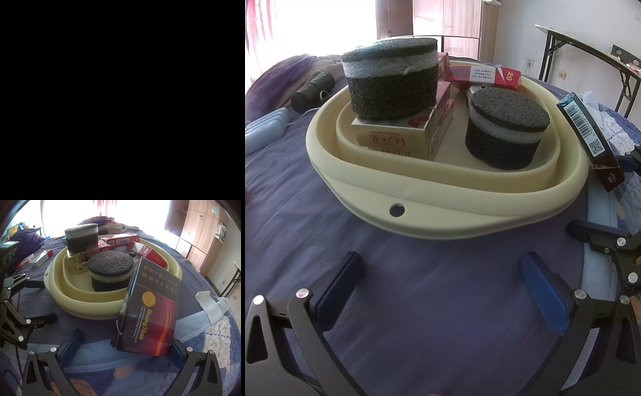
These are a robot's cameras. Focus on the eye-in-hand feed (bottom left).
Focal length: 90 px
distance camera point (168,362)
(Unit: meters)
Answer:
0.09 m.
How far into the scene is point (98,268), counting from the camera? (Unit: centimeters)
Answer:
11 cm.
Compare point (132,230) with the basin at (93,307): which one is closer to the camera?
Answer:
The basin at (93,307).
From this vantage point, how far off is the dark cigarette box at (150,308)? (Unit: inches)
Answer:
3 in.
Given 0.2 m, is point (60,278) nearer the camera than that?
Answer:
Yep.
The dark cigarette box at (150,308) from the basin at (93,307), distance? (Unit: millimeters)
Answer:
54 mm.
